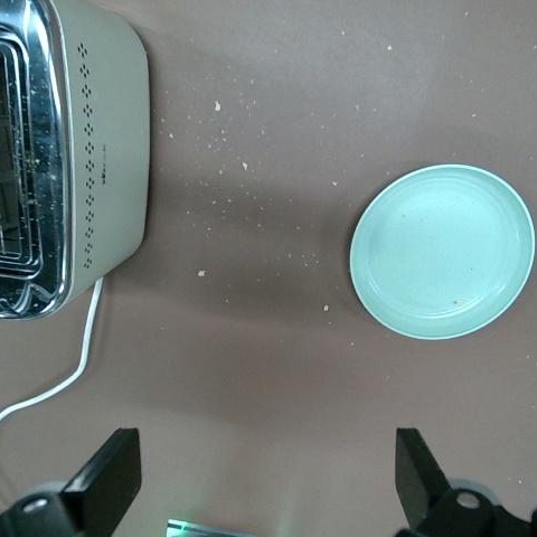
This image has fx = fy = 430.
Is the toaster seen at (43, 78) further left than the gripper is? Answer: yes
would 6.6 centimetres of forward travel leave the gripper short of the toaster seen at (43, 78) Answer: yes
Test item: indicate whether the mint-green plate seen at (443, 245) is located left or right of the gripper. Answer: right
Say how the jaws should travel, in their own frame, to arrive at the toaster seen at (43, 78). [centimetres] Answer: left: 15.1; up: 17.6; forward: 12.4
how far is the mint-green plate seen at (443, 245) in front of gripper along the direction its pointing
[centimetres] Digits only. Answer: 32.6
